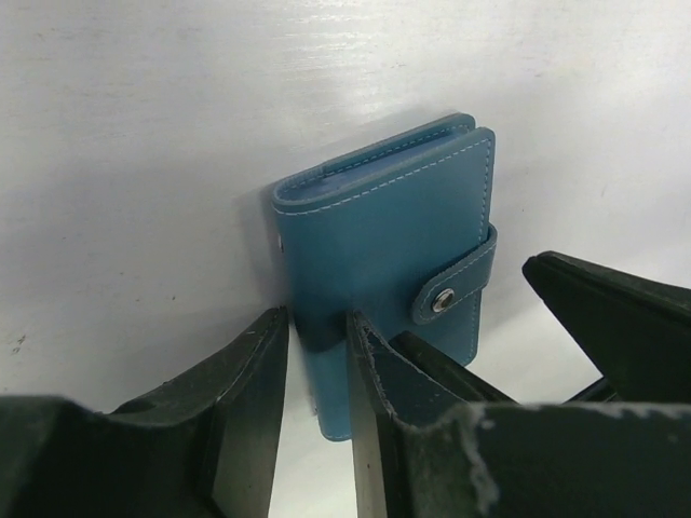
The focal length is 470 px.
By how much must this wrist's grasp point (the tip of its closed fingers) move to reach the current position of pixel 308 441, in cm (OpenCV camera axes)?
(-0.6, 5.8, 4.3)

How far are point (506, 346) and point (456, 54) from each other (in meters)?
0.170

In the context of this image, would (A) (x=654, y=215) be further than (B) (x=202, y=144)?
Yes

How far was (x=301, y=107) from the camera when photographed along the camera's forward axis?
12.3cm

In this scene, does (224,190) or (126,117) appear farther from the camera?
(224,190)

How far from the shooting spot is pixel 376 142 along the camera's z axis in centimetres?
14.2

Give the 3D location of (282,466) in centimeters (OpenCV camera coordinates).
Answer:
(-2.6, 8.5, 19.0)

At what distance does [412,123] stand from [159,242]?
8.4 cm

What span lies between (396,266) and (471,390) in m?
0.044

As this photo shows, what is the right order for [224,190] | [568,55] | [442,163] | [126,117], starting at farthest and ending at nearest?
[568,55], [442,163], [224,190], [126,117]

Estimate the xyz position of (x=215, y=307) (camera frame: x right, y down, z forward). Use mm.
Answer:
(-38, 14, 135)

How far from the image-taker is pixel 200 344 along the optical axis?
0.453 feet

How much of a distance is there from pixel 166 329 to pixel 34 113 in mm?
63

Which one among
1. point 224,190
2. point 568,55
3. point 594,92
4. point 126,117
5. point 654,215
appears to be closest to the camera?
point 126,117

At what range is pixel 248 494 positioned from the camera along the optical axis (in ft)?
0.267

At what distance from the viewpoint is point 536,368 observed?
299 mm

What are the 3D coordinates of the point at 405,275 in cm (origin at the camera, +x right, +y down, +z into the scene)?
(1.9, 0.5, 15.3)

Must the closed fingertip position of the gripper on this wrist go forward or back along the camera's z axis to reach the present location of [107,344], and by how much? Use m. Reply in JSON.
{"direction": "back", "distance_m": 0.029}

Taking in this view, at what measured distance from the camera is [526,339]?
0.270m

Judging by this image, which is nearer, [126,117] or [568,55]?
[126,117]

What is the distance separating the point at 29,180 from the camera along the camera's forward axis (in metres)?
0.094

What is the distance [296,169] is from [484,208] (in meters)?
0.069

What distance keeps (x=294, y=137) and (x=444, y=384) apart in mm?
79

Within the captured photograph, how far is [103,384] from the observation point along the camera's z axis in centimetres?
12.5

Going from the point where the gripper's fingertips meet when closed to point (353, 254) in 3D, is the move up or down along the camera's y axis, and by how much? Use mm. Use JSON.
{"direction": "up", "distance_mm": 20}

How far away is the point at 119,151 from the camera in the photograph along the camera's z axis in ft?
0.334

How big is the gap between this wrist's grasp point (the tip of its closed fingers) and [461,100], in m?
0.085
